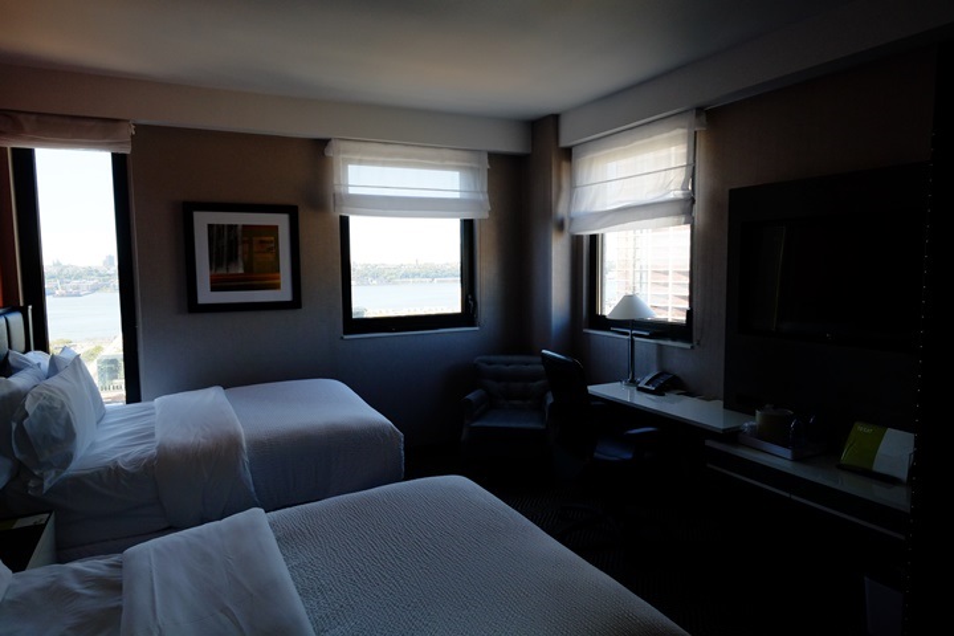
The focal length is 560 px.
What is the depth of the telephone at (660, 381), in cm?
378.7
